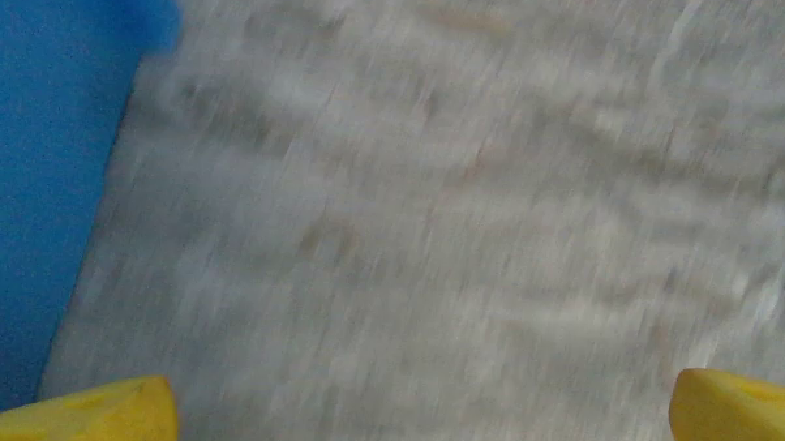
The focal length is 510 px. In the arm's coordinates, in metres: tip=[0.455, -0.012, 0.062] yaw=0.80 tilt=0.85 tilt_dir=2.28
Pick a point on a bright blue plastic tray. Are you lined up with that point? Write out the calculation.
Bright blue plastic tray: at (73, 77)
Spot straight below the gripper: (409, 406)
Error right in the image ≈ -0.081 m
Error up in the image ≈ 0.072 m
Image right, in the arm's axes = (cos(yaw), sin(yaw)) = (cos(0.80), sin(0.80)) = (0.697, 0.717)
Image up, in the arm's axes = (-sin(yaw), cos(yaw)) = (-0.717, 0.697)
Move = error right × image right + error up × image up = -0.081 × (0.697, 0.717) + 0.072 × (-0.717, 0.697) = (-0.108, -0.008) m
Goal = tip + move = (0.455, -0.012) + (-0.108, -0.008) = (0.347, -0.020) m
Distance to move = √((-0.108)² + (-0.008)²) = 0.108 m
Lined up (within 0.02 m)? 0.108 ≥ 0.02, so no
